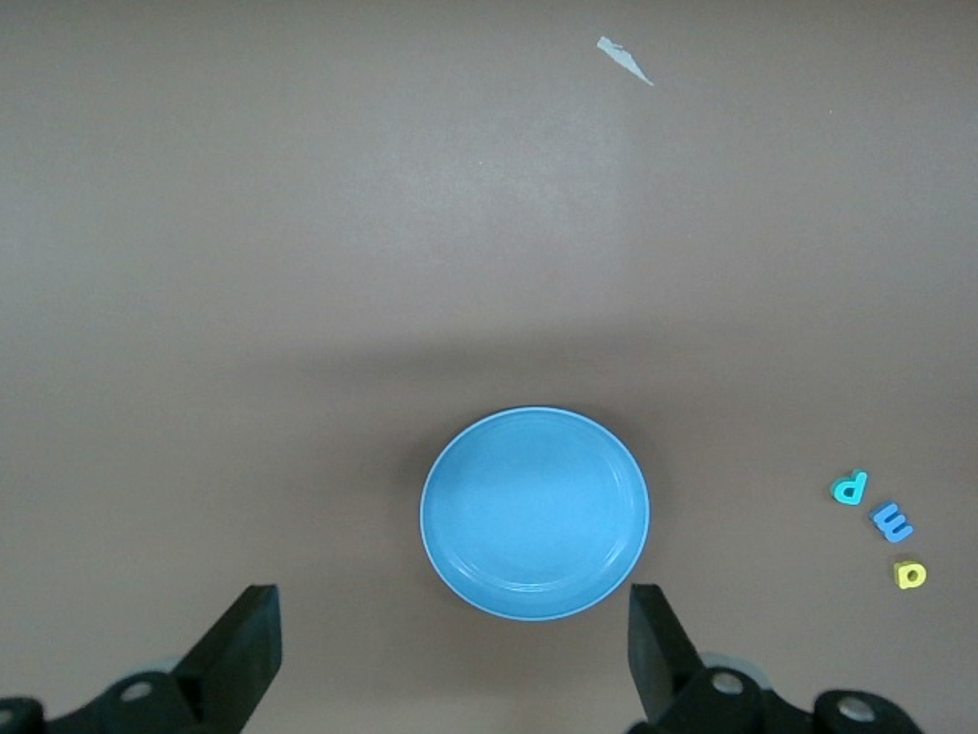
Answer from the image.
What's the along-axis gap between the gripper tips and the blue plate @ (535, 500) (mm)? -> 358 mm.
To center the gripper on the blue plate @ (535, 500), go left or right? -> Right.
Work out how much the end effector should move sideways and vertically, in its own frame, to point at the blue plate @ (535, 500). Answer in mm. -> 47 mm right, 83 mm down.
